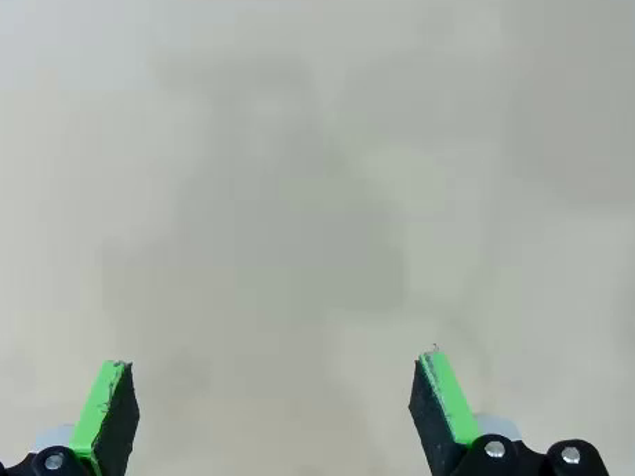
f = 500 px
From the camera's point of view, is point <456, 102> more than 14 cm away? yep
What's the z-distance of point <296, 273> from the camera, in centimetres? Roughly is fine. about 25 cm
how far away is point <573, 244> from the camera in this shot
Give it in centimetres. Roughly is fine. about 25 cm
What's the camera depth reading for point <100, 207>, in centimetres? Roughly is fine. about 26 cm
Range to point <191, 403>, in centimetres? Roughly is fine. about 25 cm
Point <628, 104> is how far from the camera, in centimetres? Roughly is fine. about 26 cm
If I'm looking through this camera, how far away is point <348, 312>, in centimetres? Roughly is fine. about 25 cm
